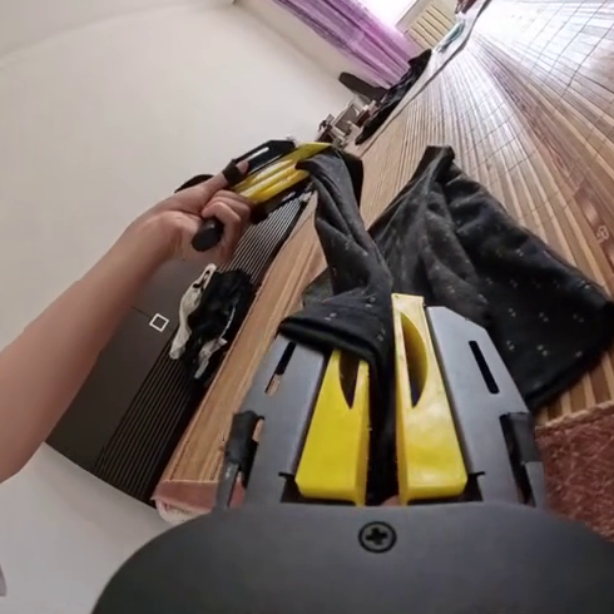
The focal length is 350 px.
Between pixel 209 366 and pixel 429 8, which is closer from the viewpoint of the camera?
pixel 209 366

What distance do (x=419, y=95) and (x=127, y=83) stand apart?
8.018ft

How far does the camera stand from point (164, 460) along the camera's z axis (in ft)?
4.889

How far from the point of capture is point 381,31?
323.9 centimetres

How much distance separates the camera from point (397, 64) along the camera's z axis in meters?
3.465

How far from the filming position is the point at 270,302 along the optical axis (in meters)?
1.136

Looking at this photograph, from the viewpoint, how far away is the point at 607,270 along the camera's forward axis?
13.9cm

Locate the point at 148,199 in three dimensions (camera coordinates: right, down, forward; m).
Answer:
(-0.986, -0.612, 2.018)

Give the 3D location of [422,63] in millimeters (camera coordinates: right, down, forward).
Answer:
(490, -1099, 1295)

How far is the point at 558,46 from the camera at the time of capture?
0.811ft

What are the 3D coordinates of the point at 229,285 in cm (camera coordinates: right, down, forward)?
(-31.8, -8.4, 145.8)

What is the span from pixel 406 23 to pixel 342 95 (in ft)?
3.952

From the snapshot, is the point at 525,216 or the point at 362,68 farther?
the point at 362,68

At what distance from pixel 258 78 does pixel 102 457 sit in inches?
133.61

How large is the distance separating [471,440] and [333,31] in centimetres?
468.1

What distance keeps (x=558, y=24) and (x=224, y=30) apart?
13.567 ft

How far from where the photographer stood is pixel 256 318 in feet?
3.931

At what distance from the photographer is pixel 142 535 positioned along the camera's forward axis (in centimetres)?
134.4

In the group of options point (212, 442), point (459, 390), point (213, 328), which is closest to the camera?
point (459, 390)

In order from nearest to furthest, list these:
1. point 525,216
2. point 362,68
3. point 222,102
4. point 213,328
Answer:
point 525,216
point 213,328
point 222,102
point 362,68

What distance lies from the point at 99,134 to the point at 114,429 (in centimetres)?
179.1

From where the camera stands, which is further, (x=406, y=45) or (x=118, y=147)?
(x=406, y=45)

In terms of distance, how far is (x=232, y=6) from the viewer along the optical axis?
3.446 meters
